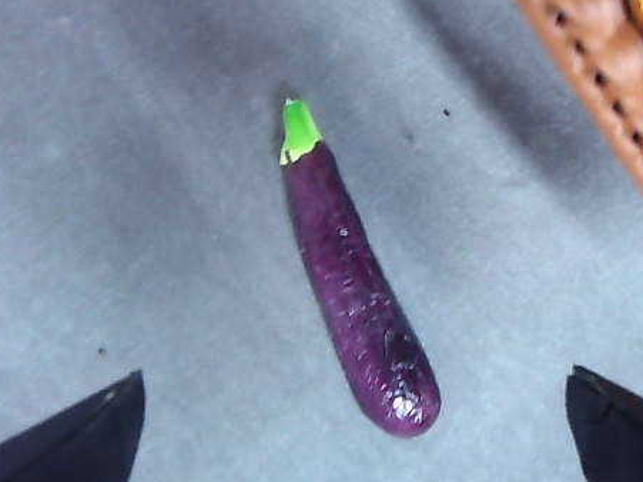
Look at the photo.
1. Is the purple eggplant at (359,291) nearer than 20 inches to the camera or not?
Yep
2. The point at (572,120) — depth? Answer in a sentence.
Judging by eye, the point at (572,120) is 13.9 inches from the camera.
3. How far is the point at (151,7) from me, looking through this camera? Answer in a sentence.
The point at (151,7) is at a depth of 14.3 inches.
4. Next, the distance between the purple eggplant at (359,291) and the point at (632,481). Answer in a sentence.
The direct distance between the purple eggplant at (359,291) and the point at (632,481) works out to 8.1 inches.
